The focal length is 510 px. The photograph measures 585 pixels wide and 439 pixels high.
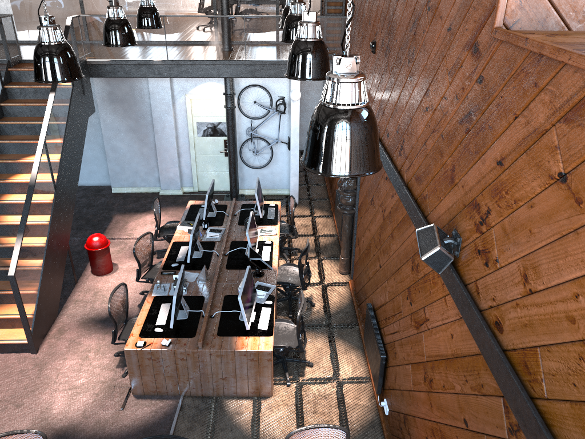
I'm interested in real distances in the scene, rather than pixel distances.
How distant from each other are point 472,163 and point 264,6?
8.30m

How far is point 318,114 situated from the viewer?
257 centimetres

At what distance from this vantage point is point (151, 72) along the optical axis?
30.0 feet

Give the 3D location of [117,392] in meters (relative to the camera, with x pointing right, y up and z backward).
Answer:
(-2.17, -2.14, -6.29)

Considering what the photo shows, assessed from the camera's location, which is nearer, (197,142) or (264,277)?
(264,277)

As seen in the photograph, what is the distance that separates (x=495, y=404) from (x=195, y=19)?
780 cm

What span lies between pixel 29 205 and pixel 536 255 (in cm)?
635

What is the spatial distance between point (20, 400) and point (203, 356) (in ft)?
7.66

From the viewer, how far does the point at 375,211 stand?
649 centimetres

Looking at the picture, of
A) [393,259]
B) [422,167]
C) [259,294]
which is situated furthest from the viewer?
[259,294]

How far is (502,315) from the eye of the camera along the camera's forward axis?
286 centimetres

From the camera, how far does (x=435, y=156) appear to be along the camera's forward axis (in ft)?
13.2

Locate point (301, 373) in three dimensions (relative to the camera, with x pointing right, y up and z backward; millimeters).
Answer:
(123, -2014, -6626)

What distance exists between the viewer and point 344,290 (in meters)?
8.31

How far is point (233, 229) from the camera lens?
8.57 metres

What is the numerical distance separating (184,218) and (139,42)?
3156 millimetres

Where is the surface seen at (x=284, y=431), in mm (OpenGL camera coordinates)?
(-95, -2429, -5813)

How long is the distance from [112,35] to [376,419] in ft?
19.0

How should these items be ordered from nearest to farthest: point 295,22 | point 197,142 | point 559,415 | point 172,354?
point 559,415 → point 172,354 → point 295,22 → point 197,142

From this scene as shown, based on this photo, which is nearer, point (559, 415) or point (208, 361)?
point (559, 415)

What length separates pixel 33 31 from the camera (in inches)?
410

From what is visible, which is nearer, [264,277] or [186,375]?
[186,375]

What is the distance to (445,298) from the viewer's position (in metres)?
3.81
